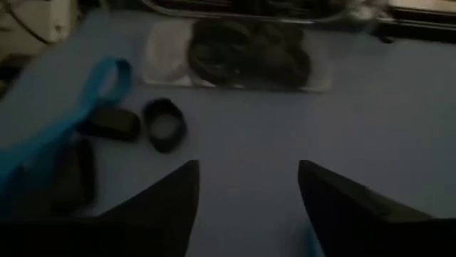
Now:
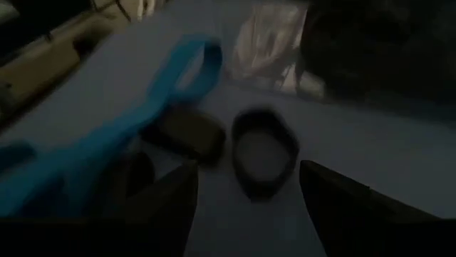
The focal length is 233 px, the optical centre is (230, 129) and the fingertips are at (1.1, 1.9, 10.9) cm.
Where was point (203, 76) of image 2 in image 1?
[119, 85]
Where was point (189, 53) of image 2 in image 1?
[104, 72]
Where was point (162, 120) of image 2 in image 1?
[93, 116]
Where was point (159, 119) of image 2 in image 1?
[91, 116]
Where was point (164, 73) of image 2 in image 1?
[90, 85]
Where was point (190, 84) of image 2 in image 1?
[110, 91]
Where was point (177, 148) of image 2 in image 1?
[107, 133]
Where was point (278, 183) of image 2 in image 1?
[176, 139]
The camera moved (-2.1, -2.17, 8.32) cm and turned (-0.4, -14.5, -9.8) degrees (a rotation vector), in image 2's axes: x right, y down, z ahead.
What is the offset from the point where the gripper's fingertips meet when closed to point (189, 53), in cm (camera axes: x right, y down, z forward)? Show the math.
Same point in image 1: (104, 72)
Lens distortion: small
Corrected for the turn = (104, 72) rotated by (0.4, 14.5, 9.8) degrees = (182, 61)
Parallax in y = 61 − 53 = 8 px, too small to triangulate
Estimated depth ≈ 14.9 cm
Right of the camera = (x − centre x) × depth / focal length = (189 − 230) × 14.9 / 233 = -2.6 cm
Down from the camera = (y − centre y) × depth / focal length = (53 − 129) × 14.9 / 233 = -4.9 cm
From the fingertips = (right, down, depth) − fingertips = (-2.6, -4.9, 14.9) − (1.1, 1.9, 10.9) = (-3.7, -6.8, 4.0) cm
Between the fingers? no
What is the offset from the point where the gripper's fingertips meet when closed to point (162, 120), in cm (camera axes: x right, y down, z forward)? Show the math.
Same point in image 1: (93, 116)
Lens distortion: small, but the shift is too small to rely on once the turn is undone
Estimated depth ≈ 13.3 cm
Right of the camera = (x − centre x) × depth / focal length = (162 − 230) × 13.3 / 233 = -3.9 cm
Down from the camera = (y − centre y) × depth / focal length = (120 − 129) × 13.3 / 233 = -0.5 cm
From the fingertips = (right, down, depth) − fingertips = (-3.9, -0.5, 13.3) − (1.1, 1.9, 10.9) = (-5.0, -2.4, 2.4) cm
Between the fingers? no
